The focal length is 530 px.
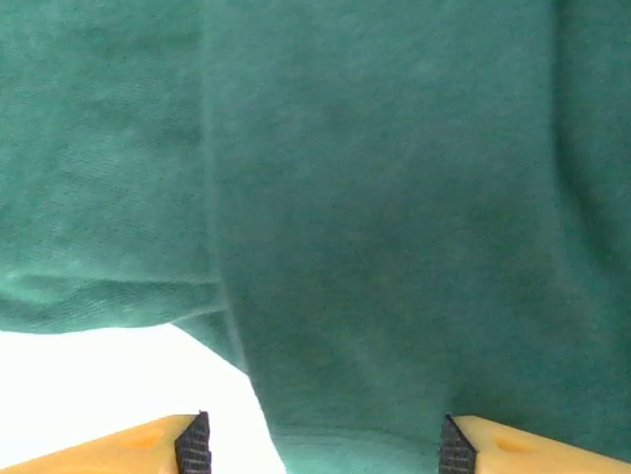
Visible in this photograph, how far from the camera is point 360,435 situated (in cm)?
10.0

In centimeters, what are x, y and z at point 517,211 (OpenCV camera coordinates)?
(3.1, -0.4, 8.3)

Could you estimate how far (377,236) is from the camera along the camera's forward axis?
0.286ft

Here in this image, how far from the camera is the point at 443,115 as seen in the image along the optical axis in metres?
0.080

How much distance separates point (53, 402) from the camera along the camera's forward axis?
144 mm

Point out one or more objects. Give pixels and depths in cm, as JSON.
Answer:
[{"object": "dark green t-shirt", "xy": [402, 198], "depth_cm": 8.5}]

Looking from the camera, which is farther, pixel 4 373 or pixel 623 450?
pixel 4 373

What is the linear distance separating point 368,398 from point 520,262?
0.120 feet

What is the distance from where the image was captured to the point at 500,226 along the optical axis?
84 mm

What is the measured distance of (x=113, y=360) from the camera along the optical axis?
0.450 feet

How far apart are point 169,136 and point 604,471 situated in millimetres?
85

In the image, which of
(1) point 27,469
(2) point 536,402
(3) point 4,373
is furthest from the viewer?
(3) point 4,373

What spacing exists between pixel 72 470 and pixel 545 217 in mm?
78

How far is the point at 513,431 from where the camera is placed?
3.20 inches

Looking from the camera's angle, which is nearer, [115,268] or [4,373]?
[115,268]

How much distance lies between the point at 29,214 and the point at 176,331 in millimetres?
46

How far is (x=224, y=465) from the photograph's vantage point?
138 millimetres

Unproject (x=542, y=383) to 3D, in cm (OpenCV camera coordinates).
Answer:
(3.9, 2.5, 8.9)
